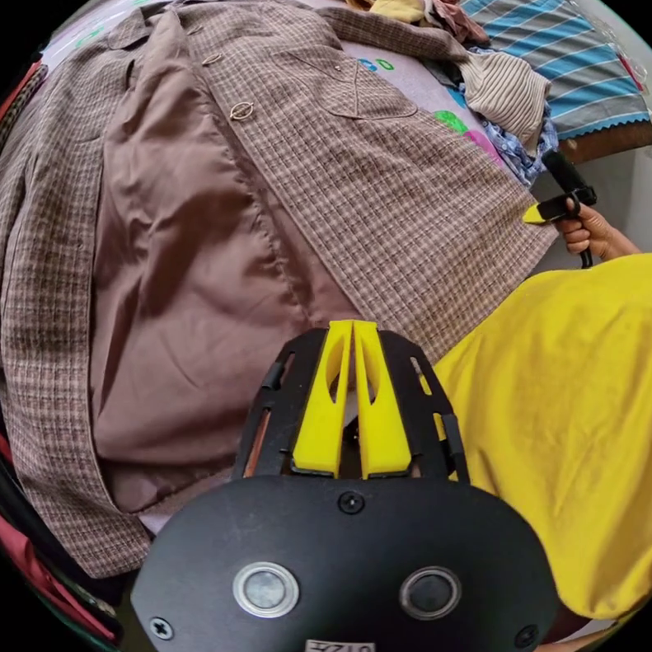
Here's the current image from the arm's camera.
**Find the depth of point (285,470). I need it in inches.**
2.4 in

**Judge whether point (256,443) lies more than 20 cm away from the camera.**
no

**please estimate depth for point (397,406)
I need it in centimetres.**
7.6 cm

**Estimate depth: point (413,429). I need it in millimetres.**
68 mm

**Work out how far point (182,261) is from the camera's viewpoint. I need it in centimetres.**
18.7 cm

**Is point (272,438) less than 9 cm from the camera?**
yes

